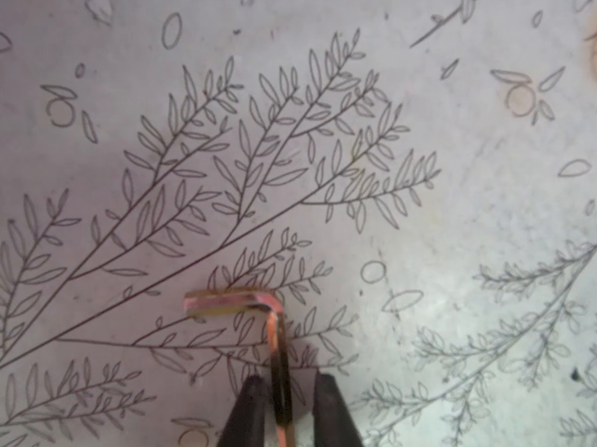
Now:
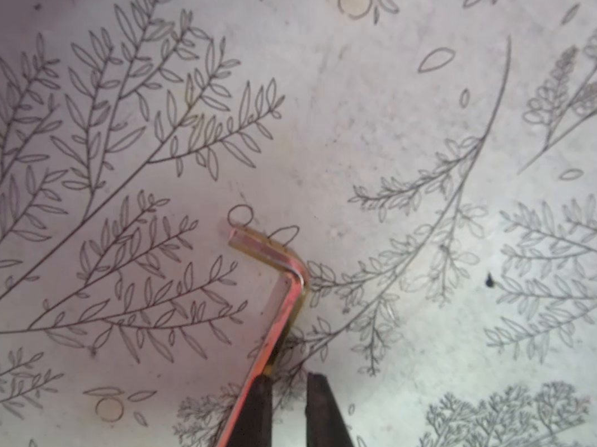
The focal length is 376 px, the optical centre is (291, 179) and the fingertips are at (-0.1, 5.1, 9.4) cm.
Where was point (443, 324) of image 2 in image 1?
[527, 408]
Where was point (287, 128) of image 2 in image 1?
[436, 199]
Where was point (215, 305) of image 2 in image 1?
[327, 353]
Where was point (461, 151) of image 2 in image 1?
[577, 253]
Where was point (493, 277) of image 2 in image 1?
[578, 372]
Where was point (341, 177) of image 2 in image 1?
[471, 254]
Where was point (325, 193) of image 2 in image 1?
[454, 266]
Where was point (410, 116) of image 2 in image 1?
[542, 212]
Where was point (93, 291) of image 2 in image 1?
[211, 318]
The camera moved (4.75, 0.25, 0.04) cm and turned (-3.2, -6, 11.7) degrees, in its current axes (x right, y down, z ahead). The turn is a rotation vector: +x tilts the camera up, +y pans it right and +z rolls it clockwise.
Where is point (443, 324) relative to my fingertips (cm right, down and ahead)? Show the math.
Match in image 1: (527, 408)
Lens distortion: small
Without the rotation = (527, 408) rotated by (3.2, 6, -11.7) degrees = (621, 339)
Disparity in x = 621 - 443 = 178 px
Pixels from centre = 621 - 291 = 330 px
Depth = (focal length · move right - pixels from centre · move ahead) / disparity = (376 · 4.75 - 330 · 0.04) / 178 = (1786 - 13.2) / 178 = 1772.8 / 178 = 10.0 cm
Right of the camera ≈ 4.1 cm
Down from the camera ≈ 3.6 cm
Offset = (right, down, depth) - fingertips = (4.1, 3.6, 10.0) - (-0.1, 5.1, 9.4) = (4.2, -1.5, 0.6) cm
Would the fingertips close on that exact spot? maybe
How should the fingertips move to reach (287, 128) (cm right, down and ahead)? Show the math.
Match in image 1: (436, 199)
Lens distortion: small
Without the rotation = (436, 199) rotated by (3.2, 6, -11.7) degrees = (482, 143)
Disparity in x = 482 - 287 = 195 px
Pixels from centre = 482 - 291 = 191 px
Depth = (focal length · move right - pixels from centre · move ahead) / disparity = (376 · 4.75 - 191 · 0.04) / 195 = (1786 - 7.64) / 195 = 1778.36 / 195 = 9.1 cm
Right of the camera = (x - centre x) · depth / focal length = (287 - 291) · 9.1 / 376 = -0.1 cm
Down from the camera = (y - centre y) · depth / focal length = (128 - 179) · 9.1 / 376 = -1.2 cm
Offset = (right, down, depth) - fingertips = (-0.1, -1.2, 9.1) - (-0.1, 5.1, 9.4) = (0.0, -6.3, -0.3) cm
Would the fingertips close on that exact spot? no
